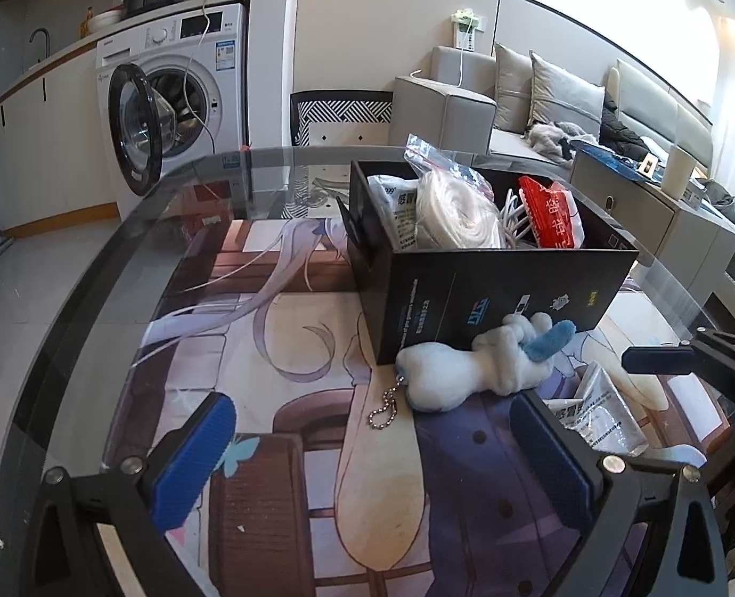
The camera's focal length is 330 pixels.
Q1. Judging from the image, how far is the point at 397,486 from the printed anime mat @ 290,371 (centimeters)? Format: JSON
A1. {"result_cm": 8.3}

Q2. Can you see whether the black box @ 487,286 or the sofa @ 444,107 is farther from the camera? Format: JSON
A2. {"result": "sofa"}

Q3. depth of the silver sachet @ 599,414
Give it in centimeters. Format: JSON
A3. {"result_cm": 14.7}

